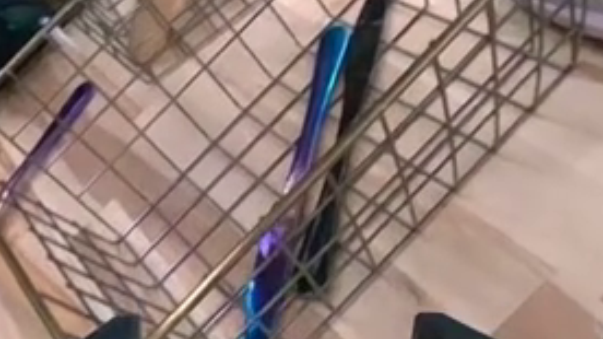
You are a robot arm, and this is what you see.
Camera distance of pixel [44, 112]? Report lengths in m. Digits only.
0.556
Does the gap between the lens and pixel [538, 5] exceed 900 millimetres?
no
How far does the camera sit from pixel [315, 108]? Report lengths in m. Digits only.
0.426
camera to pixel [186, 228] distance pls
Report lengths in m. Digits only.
0.424
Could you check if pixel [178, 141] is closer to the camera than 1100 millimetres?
yes
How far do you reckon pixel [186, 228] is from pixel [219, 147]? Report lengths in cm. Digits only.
5.9
